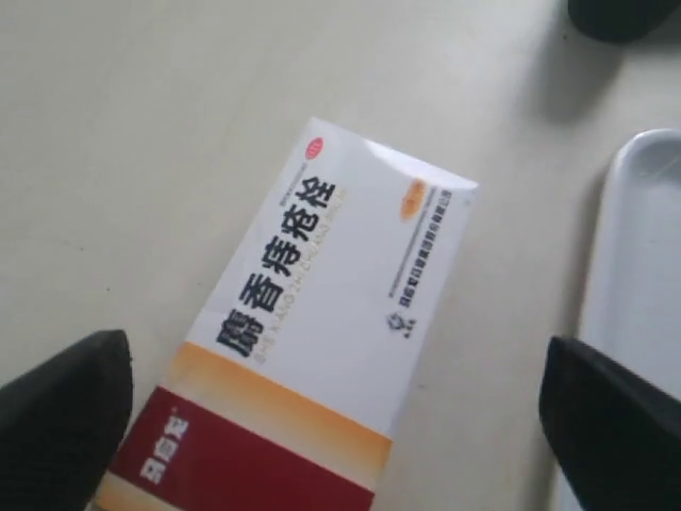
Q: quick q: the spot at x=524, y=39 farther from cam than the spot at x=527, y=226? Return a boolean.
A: true
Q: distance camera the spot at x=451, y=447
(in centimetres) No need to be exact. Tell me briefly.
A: Somewhere near 16 centimeters.
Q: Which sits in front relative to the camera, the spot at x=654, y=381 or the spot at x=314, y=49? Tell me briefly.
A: That would be the spot at x=654, y=381.
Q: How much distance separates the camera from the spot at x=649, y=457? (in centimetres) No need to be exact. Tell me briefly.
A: 8 centimeters from the camera.
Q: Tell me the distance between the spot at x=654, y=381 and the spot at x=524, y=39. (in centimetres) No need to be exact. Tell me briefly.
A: They're about 15 centimeters apart.
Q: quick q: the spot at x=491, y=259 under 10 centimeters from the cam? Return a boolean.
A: false
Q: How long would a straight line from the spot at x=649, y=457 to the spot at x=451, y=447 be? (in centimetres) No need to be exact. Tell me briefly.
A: I get 8 centimeters.
